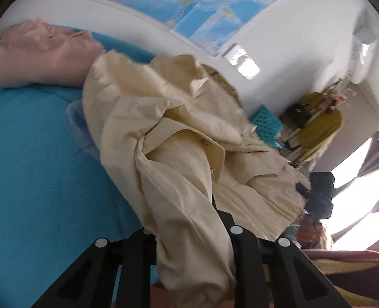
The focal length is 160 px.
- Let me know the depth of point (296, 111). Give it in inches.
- The estimated depth of point (296, 111) from the camera is 42.5 inches.
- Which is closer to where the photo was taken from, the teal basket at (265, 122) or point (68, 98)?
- Of the teal basket at (265, 122) and point (68, 98), the one in front from the camera's view is point (68, 98).
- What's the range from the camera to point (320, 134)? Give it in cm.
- The distance between the lens and point (320, 134) is 92.7 centimetres.
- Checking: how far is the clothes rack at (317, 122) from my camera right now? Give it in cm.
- Looking through the camera, the clothes rack at (317, 122) is about 95.4 centimetres away.
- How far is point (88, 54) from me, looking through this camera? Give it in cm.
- Point (88, 54) lies at roughly 22.7 centimetres from the camera.
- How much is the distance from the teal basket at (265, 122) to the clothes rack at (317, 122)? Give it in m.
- The distance separating the teal basket at (265, 122) and the clothes rack at (317, 122) is roughly 0.510 metres.
